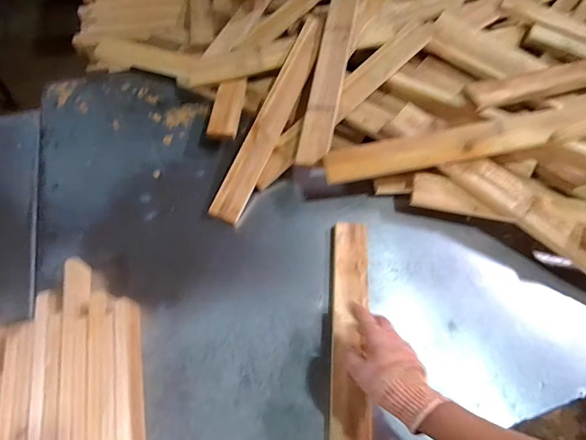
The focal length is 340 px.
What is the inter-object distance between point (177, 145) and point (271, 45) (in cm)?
36.2

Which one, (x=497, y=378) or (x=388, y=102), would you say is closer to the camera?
(x=497, y=378)

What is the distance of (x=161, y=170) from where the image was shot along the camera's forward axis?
73.5 centimetres

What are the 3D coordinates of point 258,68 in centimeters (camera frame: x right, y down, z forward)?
(-8.2, -36.1, 79.7)

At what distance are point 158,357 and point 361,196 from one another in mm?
489

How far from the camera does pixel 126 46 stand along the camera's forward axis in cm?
85.6

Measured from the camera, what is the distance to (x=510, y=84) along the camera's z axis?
0.768 metres

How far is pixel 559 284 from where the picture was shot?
673mm

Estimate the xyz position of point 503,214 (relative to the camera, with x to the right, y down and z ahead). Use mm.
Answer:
(393, -11, 652)

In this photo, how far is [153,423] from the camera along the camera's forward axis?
1.690 ft

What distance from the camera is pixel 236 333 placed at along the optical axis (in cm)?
58.5

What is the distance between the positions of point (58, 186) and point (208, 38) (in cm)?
55.5

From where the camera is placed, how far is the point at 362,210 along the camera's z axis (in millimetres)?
707

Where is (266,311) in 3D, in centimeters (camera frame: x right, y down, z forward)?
(-4.9, 16.4, 61.0)

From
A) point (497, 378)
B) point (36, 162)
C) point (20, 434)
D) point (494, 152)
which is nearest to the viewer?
point (20, 434)

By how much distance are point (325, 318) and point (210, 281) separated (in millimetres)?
220

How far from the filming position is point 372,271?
655mm

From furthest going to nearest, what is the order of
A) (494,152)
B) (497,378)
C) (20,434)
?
1. (494,152)
2. (497,378)
3. (20,434)

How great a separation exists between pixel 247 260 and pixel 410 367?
33.1 cm

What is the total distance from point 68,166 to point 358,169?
63.2cm

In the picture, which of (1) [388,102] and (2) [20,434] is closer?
(2) [20,434]

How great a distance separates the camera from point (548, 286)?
649mm

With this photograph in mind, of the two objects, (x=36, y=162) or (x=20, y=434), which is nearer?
(x=20, y=434)
